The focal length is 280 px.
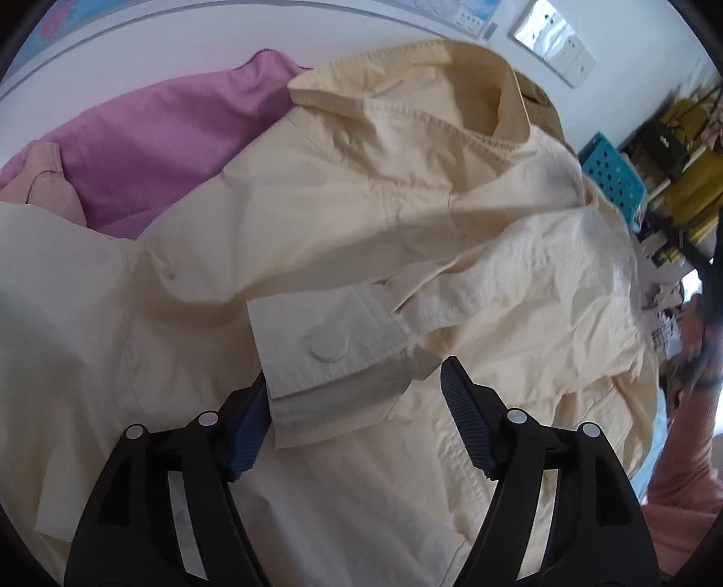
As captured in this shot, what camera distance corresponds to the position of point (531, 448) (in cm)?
6.1

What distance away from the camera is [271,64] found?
0.565 feet

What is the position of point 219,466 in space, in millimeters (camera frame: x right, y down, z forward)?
(-41, 48, 61)

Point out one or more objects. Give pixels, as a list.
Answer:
- white desk [149,50]
- cream jacket [362,217]
- teal basket [614,176]
- pink garment [149,149]

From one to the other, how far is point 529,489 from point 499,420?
2.9cm

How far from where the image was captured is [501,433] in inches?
2.76

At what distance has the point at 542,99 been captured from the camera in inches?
10.19

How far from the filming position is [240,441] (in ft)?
0.240

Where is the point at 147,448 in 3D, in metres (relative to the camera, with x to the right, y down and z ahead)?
(-0.065, 0.046, 0.056)

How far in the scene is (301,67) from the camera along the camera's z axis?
0.186 m

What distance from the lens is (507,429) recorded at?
0.233ft

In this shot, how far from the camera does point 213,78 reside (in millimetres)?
157
